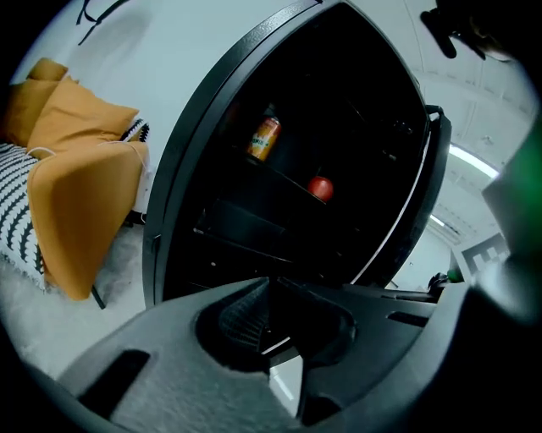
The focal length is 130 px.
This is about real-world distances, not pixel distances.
How far off is the point at x=206, y=139 from the point at x=168, y=244? Answer in a sentence.
Answer: The segment joining the point at x=168, y=244 and the point at x=206, y=139 has a length of 0.111 m.
Is the point at x=231, y=103 less than 0.2 m away from where the picture was taken? Write 1 for yes and 0 for no.
Answer: 1
For this image, determine the depth of the point at x=206, y=139. Answer in a sentence.
Answer: In camera coordinates, the point at x=206, y=139 has a depth of 0.089 m.
Given the point at x=316, y=186 and the point at x=168, y=244, return the one closer to the camera. Answer in a sentence.
Answer: Between the point at x=168, y=244 and the point at x=316, y=186, the nearer to the camera turns out to be the point at x=168, y=244.
